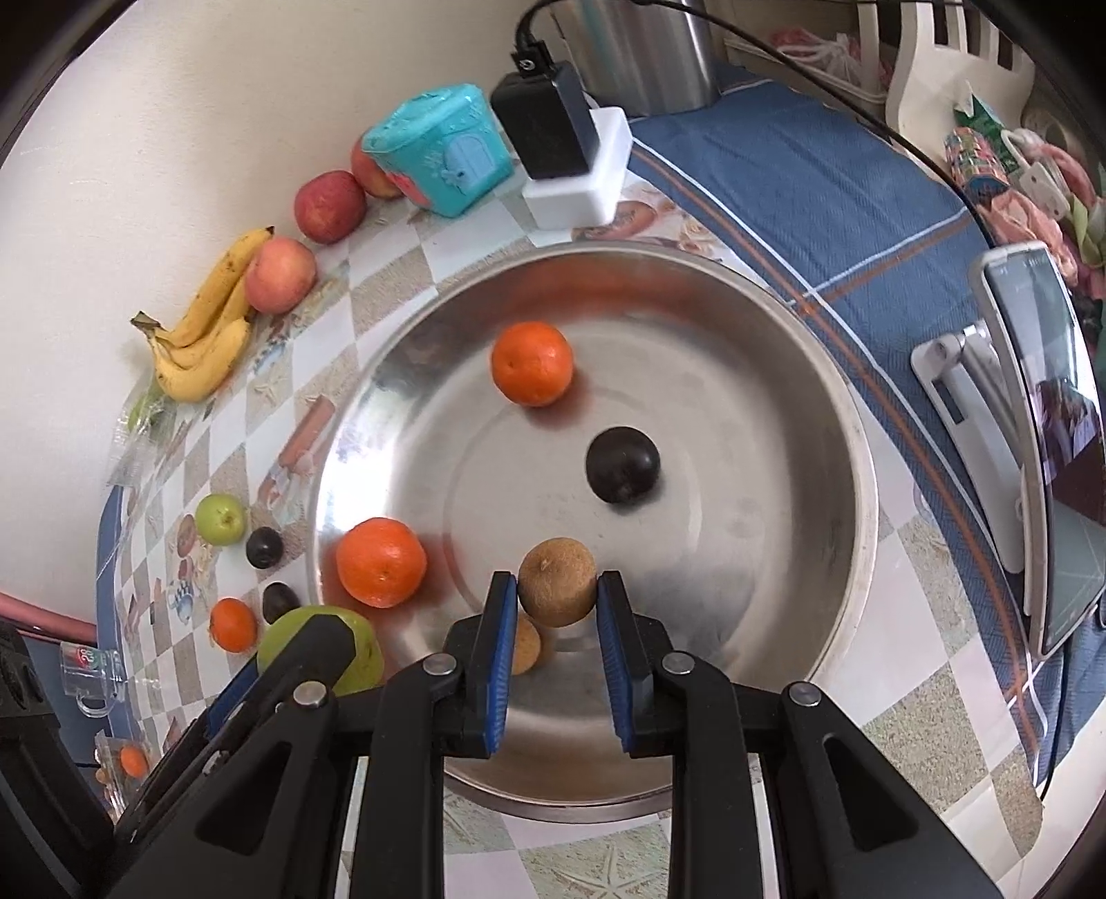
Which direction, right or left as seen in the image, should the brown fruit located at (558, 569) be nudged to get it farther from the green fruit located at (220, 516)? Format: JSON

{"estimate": "right"}

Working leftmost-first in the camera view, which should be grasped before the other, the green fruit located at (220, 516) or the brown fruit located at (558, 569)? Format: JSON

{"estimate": "the green fruit"}

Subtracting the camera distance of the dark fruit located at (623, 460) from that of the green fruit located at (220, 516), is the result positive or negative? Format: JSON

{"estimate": "positive"}

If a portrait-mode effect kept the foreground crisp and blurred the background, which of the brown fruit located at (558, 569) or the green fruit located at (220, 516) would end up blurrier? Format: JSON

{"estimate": "the green fruit"}

